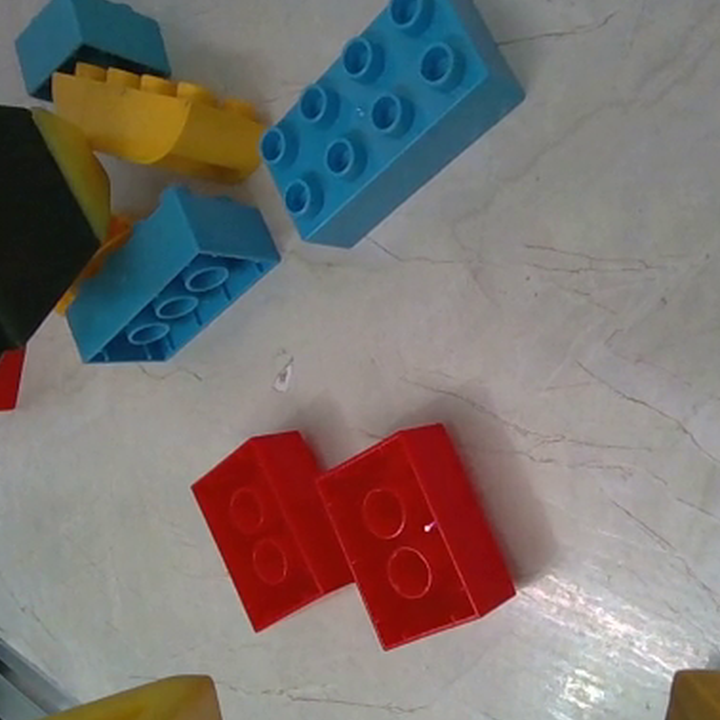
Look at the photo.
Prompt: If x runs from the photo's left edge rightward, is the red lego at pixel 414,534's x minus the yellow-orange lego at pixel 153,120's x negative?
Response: No

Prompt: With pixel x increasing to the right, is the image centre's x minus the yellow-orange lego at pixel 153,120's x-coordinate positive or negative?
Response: Positive

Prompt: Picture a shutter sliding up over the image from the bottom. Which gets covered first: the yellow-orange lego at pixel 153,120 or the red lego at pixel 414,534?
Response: The red lego

